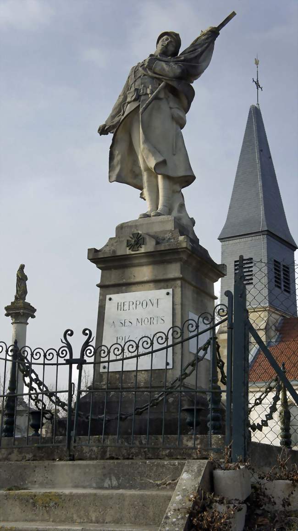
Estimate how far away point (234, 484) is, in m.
4.992
